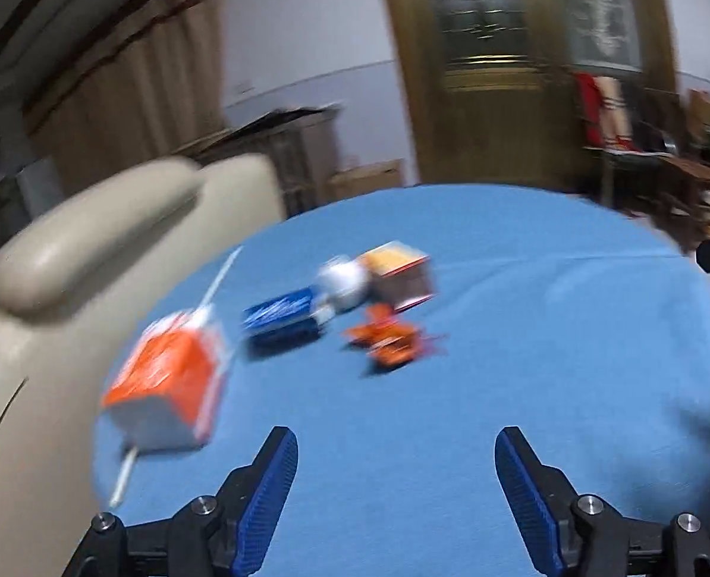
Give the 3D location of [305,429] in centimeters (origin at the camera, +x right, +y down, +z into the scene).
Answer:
(-4.3, 11.5, 28.5)

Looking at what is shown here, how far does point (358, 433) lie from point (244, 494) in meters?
0.207

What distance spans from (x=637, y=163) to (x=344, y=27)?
2.153 m

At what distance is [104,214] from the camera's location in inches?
19.98

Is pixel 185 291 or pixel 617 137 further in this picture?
pixel 617 137

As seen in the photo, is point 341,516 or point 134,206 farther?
point 134,206

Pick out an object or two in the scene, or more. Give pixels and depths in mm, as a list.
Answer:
- thin white stick [223,272]: 664 mm
- orange carton [166,386]: 269 mm
- orange wrapper [389,341]: 328 mm
- white crumpled wad [342,282]: 418 mm
- table [514,359]: 296 mm
- blue box [282,320]: 381 mm

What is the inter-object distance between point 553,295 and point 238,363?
36.2 centimetres

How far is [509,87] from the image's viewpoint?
2.168m

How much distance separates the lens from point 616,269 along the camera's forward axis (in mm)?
379

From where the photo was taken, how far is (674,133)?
1.768m

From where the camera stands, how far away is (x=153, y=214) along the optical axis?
24.22 inches

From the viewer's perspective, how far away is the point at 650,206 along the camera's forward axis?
6.353ft

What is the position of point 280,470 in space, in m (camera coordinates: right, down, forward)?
(-0.022, 0.050, 0.092)

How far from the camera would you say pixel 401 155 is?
102.10 inches

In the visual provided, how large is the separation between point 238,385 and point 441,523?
0.247 metres

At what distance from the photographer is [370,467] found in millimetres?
238

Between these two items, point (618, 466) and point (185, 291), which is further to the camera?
point (185, 291)
